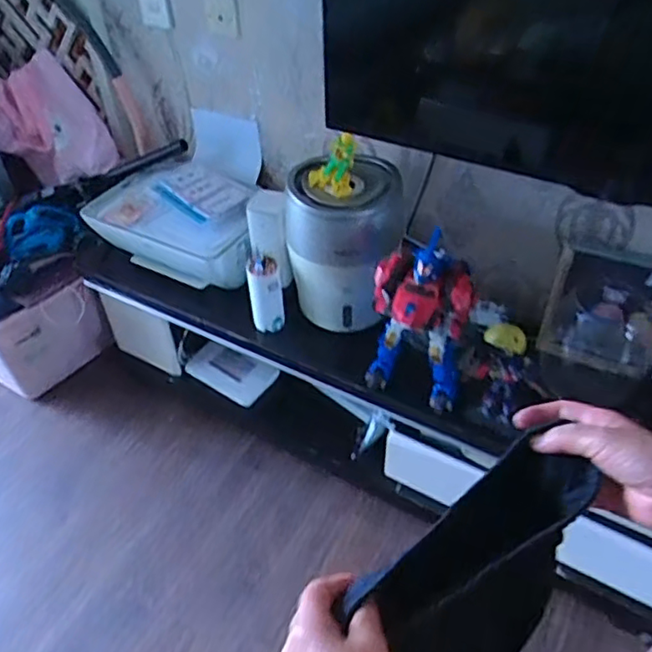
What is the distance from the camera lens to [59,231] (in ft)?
5.156

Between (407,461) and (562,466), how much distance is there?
2.760ft

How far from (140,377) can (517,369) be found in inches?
40.47

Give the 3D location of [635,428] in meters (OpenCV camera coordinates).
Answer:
(0.221, 0.073, 0.437)

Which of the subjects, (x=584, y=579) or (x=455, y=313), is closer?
(x=455, y=313)

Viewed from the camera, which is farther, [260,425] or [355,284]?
[260,425]

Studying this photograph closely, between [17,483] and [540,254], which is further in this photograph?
[17,483]

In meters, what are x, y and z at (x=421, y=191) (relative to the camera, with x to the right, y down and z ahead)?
(0.180, -0.255, 1.124)

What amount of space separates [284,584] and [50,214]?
1.086m

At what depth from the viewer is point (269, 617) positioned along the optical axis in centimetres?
131.3

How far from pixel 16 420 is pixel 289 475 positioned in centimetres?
79.7

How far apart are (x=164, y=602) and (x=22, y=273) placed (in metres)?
0.862

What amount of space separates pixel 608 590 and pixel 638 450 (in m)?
0.915

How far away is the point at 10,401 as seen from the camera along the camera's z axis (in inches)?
68.07

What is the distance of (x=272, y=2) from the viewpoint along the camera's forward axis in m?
1.121

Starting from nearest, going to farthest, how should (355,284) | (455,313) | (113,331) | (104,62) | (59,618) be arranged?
(455,313) → (355,284) → (59,618) → (104,62) → (113,331)

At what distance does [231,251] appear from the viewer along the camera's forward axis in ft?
4.155

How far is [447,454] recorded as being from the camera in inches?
47.69

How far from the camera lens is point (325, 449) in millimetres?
1409

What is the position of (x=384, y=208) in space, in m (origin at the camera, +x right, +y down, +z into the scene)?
(0.103, -0.207, 1.049)

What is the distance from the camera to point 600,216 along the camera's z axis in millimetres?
1076

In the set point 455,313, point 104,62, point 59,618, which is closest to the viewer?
point 455,313

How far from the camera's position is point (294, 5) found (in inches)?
42.92
